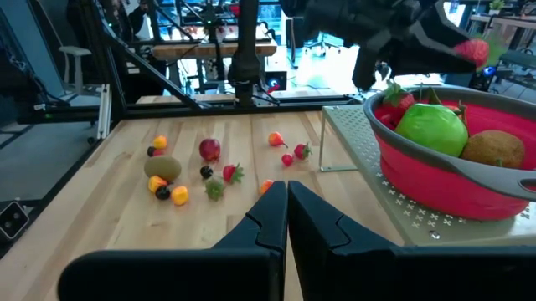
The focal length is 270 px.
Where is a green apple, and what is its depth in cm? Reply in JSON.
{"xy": [431, 130], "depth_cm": 27.0}
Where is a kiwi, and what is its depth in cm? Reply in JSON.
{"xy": [494, 150], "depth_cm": 26.7}
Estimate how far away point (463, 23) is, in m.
3.375
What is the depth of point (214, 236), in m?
0.418
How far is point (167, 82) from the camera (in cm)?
74.7
